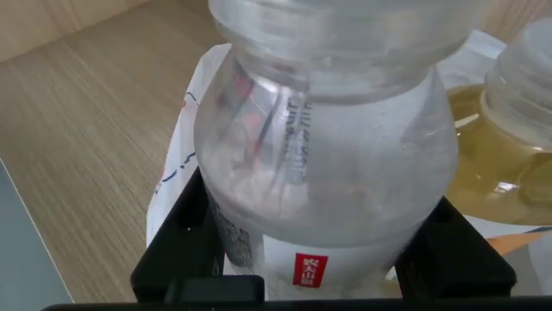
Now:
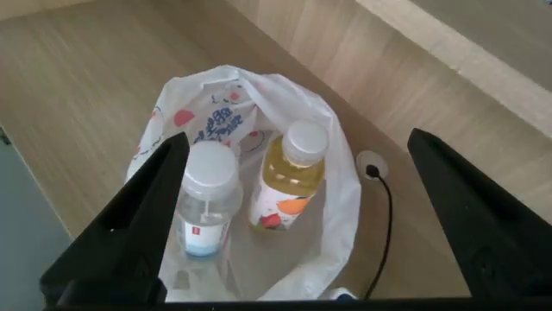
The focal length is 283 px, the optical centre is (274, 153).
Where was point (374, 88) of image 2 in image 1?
[520, 21]
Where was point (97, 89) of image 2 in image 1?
[120, 107]
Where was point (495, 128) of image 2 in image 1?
out of view
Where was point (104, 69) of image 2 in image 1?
[129, 82]
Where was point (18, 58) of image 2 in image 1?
[33, 89]
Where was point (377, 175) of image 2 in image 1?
out of view
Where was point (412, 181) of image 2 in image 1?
out of view
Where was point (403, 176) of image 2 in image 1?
out of view
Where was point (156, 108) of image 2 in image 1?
[187, 95]
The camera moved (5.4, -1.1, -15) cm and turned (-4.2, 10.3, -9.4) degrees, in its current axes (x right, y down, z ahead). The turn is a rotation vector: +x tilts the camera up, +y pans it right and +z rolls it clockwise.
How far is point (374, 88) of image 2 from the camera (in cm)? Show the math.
Same point in image 1: (520, 21)
Lens distortion: small
Corrected for the turn = (520, 21) rotated by (4.2, -10.3, 9.4) degrees = (465, 49)
Parallax in x = 465 − 374 = 91 px
Pixels from centre = 465 − 274 = 191 px
Depth = (focal length × move right − pixels from centre × move ahead) / parallax = (283 × 5.4 − 191 × (-15)) / 91 = (1528.2 − (-2865)) / 91 = 4393.2 / 91 = 48.3 cm
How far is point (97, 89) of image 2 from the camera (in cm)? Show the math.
Same point in image 1: (120, 107)
Lens distortion: small
Corrected for the turn = (120, 107) rotated by (4.2, -10.3, 9.4) degrees = (56, 45)
Parallax in y = 45 − 89 = -44 px
Pixels from centre = 45 − 153 = -108 px
Depth = (focal length × move down − pixels from centre × move ahead) / parallax = (283 × (-1.1) − (-108) × (-15)) / (-44) = (-311.3 − 1620) / (-44) = -1931.3 / (-44) = 43.9 cm
